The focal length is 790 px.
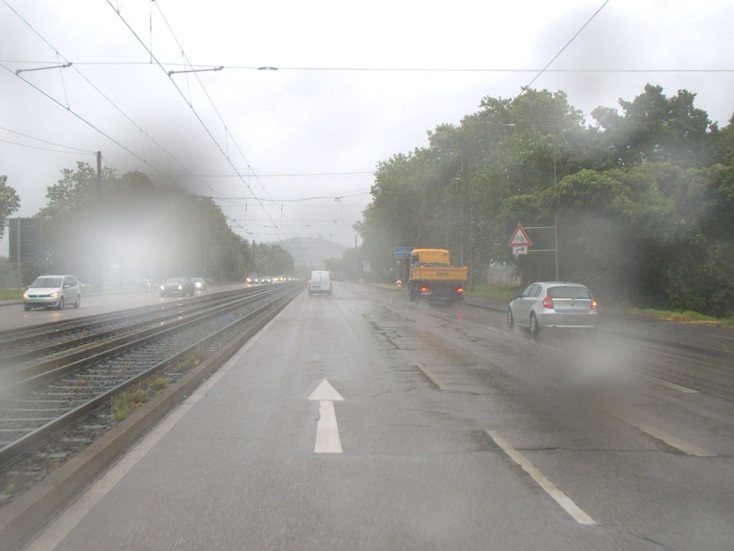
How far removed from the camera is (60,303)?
37720 millimetres

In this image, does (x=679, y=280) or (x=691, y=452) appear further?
(x=679, y=280)

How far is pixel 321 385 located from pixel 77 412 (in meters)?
3.49

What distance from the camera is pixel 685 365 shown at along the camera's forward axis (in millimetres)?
14098

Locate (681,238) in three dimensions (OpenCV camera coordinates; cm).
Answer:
(1171, -130, 2965)

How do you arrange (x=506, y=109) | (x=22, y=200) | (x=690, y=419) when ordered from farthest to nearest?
1. (x=22, y=200)
2. (x=506, y=109)
3. (x=690, y=419)

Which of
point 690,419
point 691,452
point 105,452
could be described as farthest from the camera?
point 690,419

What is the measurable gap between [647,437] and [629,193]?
2250 centimetres

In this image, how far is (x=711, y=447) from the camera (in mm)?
7306

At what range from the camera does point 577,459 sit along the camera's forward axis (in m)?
6.59

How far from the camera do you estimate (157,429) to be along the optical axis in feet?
25.0

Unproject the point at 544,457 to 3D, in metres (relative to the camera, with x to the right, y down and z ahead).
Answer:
(1.50, 1.47, 6.72)

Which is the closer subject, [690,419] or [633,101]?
[690,419]

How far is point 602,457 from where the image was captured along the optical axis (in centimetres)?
663

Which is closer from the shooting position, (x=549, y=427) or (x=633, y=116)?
(x=549, y=427)

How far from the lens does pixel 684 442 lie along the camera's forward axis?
7.45 m

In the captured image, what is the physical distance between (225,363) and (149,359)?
2.53m

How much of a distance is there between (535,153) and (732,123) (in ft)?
39.1

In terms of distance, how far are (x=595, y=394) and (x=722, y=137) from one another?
41044mm

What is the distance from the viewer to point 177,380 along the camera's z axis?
10927 millimetres

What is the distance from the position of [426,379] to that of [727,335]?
10.7 meters

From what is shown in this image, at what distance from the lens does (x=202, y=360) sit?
13.2m

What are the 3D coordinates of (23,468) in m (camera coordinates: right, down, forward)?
(-2.94, 1.57, 6.62)
